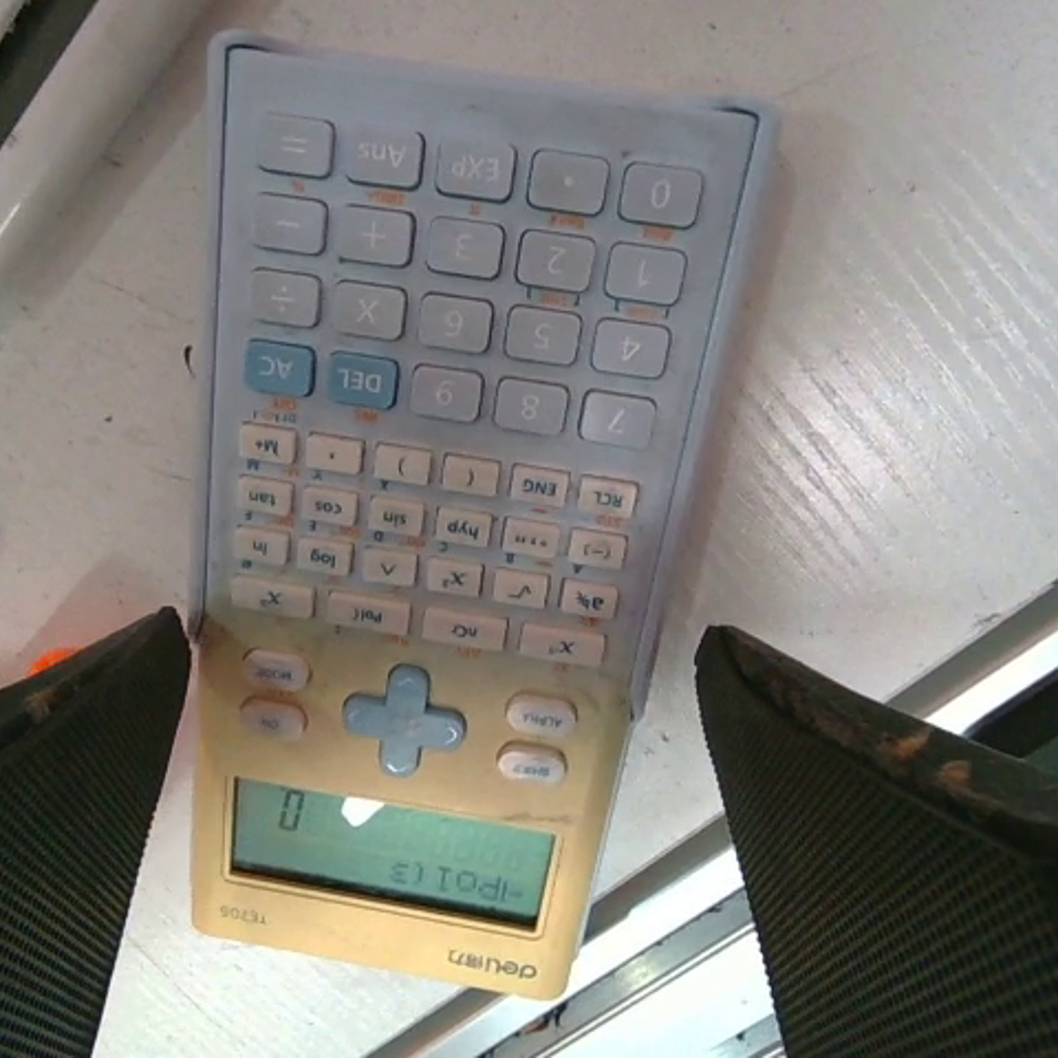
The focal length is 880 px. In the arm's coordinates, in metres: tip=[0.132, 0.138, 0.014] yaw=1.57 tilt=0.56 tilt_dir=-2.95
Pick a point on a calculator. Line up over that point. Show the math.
Calculator: pixel (477, 274)
Spot straight below the gripper: (442, 640)
Error right in the picture ~ 0.006 m
Error up in the picture ~ 0.061 m
Picture right, in the arm's axes = (cos(yaw), sin(yaw)) = (cos(1.57), sin(1.57)) = (0.001, 1.000)
Picture up, in the arm's axes = (-sin(yaw), cos(yaw)) = (-1.000, 0.001)
Move = error right * picture right + error up * picture up = 0.006 * (0.001, 1.000) + 0.061 * (-1.000, 0.001) = (-0.061, 0.006) m
Goal = tip + move = (0.132, 0.138) + (-0.061, 0.006) = (0.071, 0.144) m
Length of the move = sqrt((-0.061)**2 + 0.006**2) = 0.061 m
Lined up to begin with (within 0.02 m)? 0.061 >= 0.02, so no
